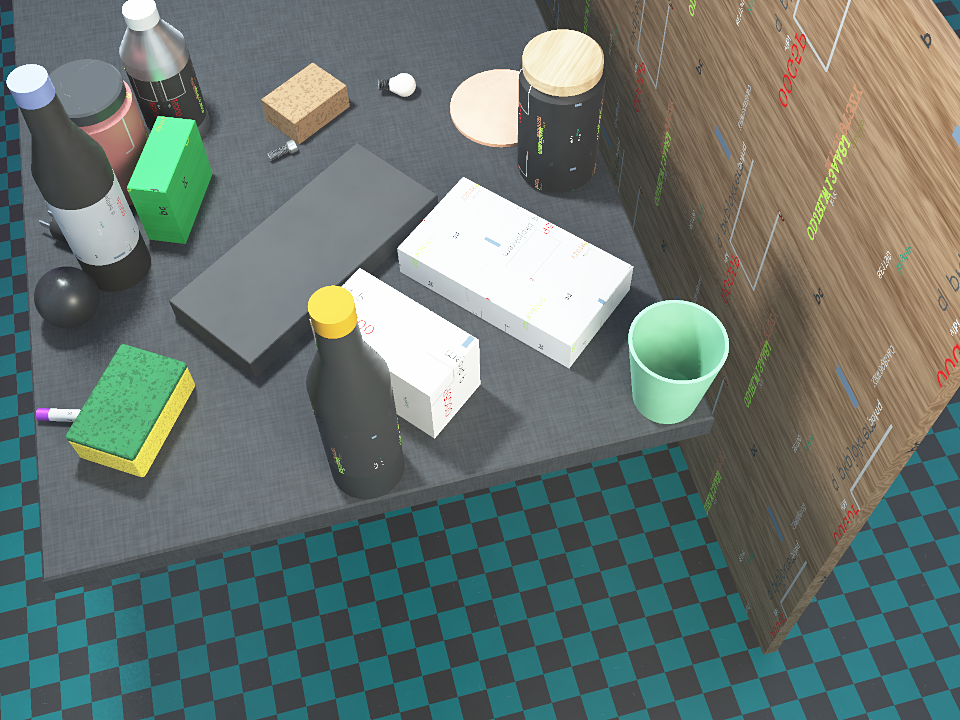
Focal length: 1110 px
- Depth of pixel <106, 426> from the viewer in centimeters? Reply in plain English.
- Depth: 88.7cm.
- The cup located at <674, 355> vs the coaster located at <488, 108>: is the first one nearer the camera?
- Yep
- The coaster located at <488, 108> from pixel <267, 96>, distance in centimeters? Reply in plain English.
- Looks like 21.9cm.
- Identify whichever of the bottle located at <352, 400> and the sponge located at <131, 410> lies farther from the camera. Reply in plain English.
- The sponge is more distant.
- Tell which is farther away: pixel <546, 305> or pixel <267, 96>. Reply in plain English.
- The farther one is pixel <267, 96>.
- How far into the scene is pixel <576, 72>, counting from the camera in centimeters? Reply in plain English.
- Looks like 94.2cm.
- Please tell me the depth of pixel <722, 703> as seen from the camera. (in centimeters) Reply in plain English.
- Somewhere near 158.9cm.
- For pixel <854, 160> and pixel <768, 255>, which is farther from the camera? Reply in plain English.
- I think pixel <768, 255>.
